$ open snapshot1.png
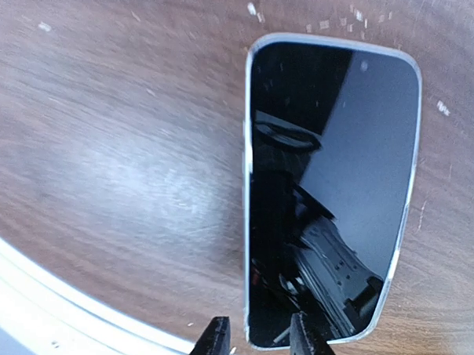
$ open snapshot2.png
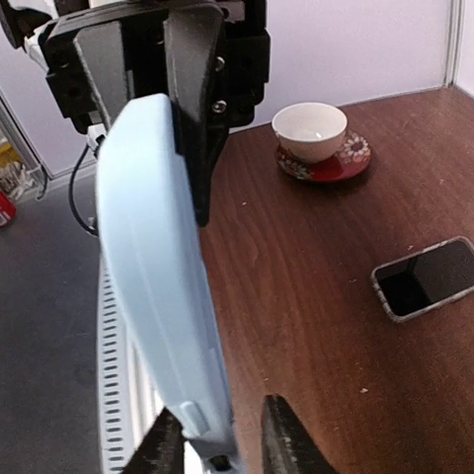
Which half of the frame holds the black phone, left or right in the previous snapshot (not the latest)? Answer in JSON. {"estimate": "right"}
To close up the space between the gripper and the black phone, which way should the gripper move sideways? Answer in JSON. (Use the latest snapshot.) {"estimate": "right"}
